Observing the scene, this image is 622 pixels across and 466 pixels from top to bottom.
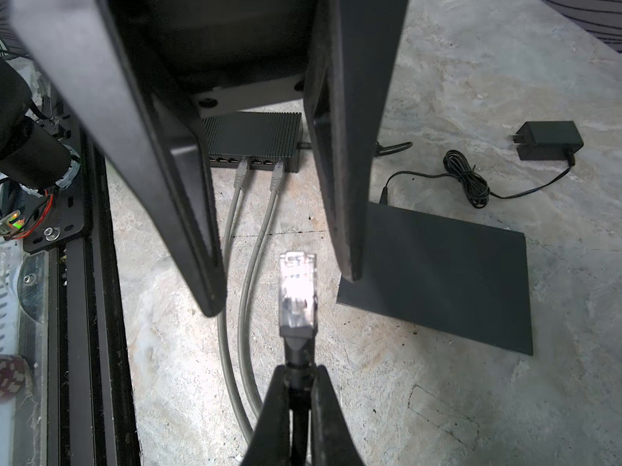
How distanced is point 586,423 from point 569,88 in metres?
0.373

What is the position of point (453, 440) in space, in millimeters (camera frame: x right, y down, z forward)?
(113, 155, 218)

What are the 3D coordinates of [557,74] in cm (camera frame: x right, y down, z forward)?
(33.6, -20.5, 37.1)

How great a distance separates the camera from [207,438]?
22.1cm

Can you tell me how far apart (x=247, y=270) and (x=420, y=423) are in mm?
199

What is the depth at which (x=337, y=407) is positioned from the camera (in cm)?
7.2

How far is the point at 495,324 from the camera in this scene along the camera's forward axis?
0.227 meters

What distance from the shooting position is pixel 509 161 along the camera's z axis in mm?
319

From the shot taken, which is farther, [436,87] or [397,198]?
[436,87]

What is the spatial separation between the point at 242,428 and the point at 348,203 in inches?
9.01

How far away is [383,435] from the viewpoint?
220 millimetres

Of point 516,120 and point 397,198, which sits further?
point 516,120

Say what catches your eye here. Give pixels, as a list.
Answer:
- switch [253,137]
- black cable [299,407]
- clear plug [297,290]

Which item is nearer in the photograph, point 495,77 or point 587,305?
point 587,305

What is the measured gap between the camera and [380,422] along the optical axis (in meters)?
0.223

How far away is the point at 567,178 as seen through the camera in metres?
0.308

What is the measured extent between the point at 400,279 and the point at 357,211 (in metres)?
0.188

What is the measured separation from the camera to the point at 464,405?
22.7 centimetres
